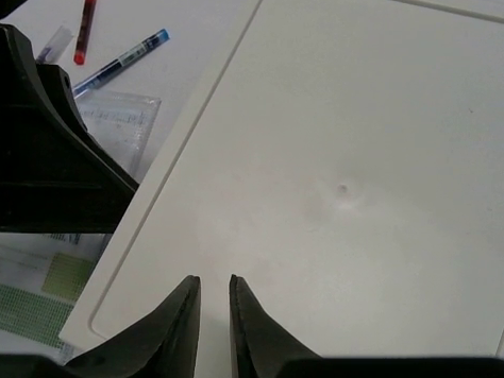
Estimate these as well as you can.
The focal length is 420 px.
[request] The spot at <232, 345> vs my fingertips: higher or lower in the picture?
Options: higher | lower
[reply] lower
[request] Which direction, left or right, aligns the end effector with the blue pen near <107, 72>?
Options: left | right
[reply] left
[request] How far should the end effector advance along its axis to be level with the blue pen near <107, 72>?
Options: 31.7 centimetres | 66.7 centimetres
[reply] 31.7 centimetres
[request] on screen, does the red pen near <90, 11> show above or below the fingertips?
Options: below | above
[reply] above
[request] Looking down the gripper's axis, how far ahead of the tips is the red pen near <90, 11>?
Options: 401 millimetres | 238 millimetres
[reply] 401 millimetres
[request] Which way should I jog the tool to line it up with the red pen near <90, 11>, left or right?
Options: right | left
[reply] left
